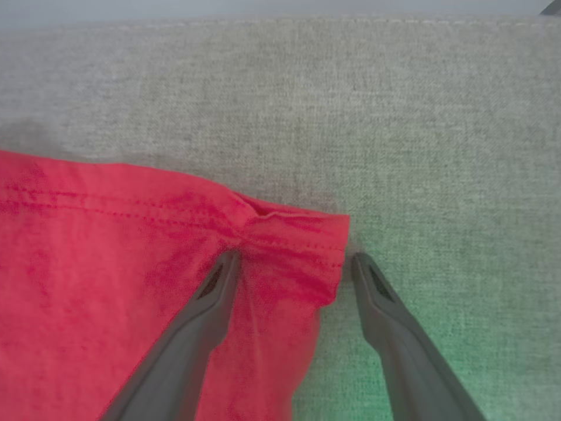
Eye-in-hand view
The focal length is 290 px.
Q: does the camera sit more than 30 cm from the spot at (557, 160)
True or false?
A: False
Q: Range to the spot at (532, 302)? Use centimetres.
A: The spot at (532, 302) sits about 11.3 cm away.
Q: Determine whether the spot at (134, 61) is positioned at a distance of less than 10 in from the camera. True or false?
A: True
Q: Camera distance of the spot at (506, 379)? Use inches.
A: Depth: 4.4 in.
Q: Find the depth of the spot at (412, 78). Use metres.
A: Estimated at 0.128 m.
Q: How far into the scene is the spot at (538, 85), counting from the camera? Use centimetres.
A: That's 12.2 cm.
